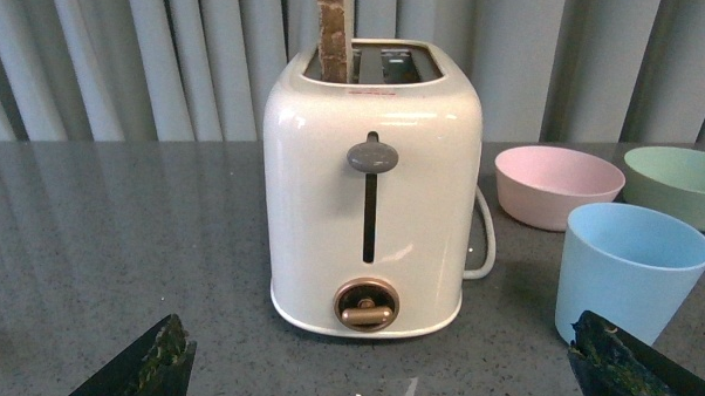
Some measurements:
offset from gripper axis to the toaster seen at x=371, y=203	13 mm right, 45 mm down
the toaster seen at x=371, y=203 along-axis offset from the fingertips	140 mm
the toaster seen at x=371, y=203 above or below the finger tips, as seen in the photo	above
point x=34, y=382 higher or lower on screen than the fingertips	lower
